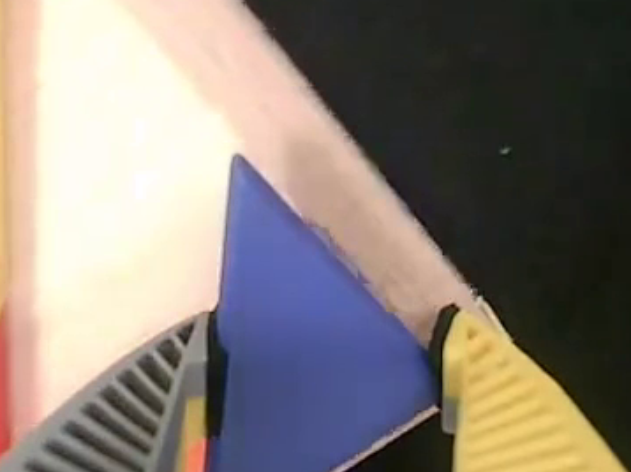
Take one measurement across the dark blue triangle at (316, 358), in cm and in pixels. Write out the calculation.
Physical size: about 3.2 cm
Edges: (223, 354), (429, 365)
Apparent size = sqrt((429 - 223)^2 + (365 - 354)^2) = 206 px
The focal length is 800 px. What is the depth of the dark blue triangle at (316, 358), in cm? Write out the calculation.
Depth = focal length * physical size / apparent size = 800 * 3.2 / 206 = 12.4 cm
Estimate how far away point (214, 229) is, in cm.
14.1
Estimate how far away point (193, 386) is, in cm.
11.0
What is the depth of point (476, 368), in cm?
11.4
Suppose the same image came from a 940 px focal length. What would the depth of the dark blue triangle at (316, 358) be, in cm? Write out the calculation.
Depth = focal length * physical size / apparent size = 940 * 3.2 / 206 = 14.6 cm
